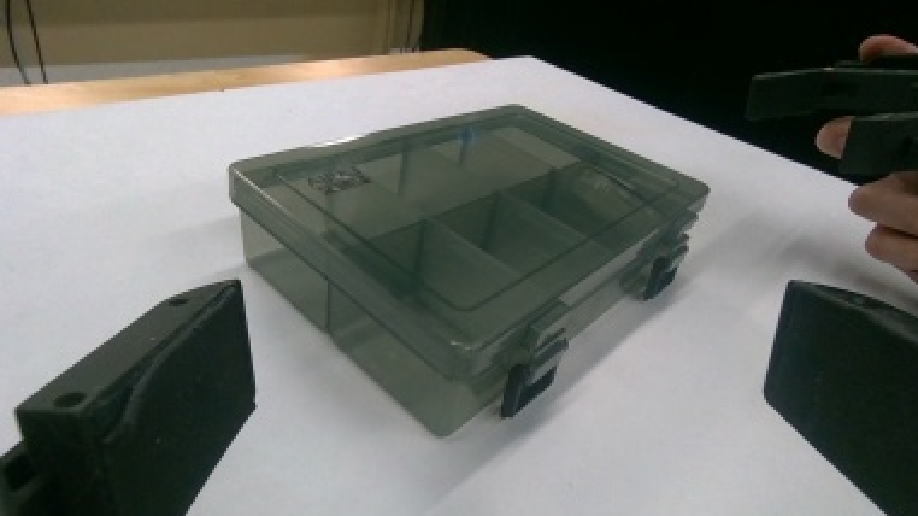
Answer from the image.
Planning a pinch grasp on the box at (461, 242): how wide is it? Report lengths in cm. 19.0 cm
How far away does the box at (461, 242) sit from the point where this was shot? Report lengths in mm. 201 mm
